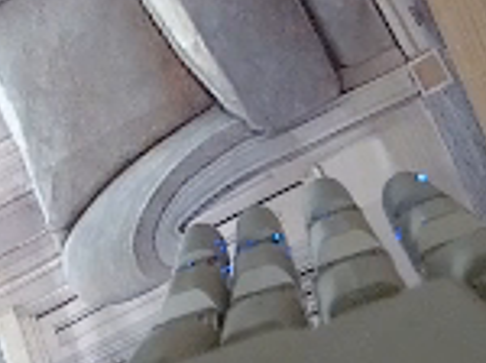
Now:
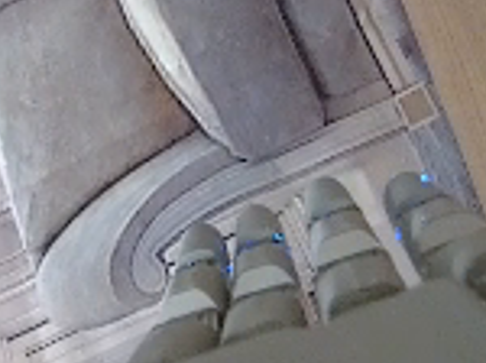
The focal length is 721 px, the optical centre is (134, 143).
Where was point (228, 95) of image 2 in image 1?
[243, 69]
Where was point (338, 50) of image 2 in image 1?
[350, 20]
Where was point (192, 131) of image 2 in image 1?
[210, 106]
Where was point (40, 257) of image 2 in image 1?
[65, 236]
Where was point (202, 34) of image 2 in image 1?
[216, 9]
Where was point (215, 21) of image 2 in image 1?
out of view
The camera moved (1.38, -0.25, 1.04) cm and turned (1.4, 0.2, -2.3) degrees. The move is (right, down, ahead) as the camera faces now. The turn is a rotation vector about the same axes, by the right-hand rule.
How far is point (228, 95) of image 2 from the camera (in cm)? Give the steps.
In image 1: (243, 69)
Lens distortion: small, but non-square pixels can throw off triangulation
Depth: about 57.9 cm
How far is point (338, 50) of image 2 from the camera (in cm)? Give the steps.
In image 1: (350, 20)
Lens distortion: small, but non-square pixels can throw off triangulation
Depth: about 57.6 cm
